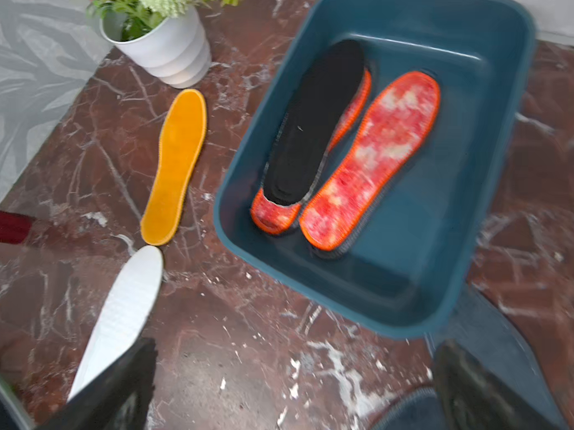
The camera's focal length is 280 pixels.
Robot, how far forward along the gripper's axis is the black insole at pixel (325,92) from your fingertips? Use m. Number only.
0.322
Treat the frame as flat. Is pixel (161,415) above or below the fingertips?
below
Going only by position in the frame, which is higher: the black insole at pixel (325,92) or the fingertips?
the black insole at pixel (325,92)
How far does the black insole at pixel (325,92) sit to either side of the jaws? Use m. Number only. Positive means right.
0.040
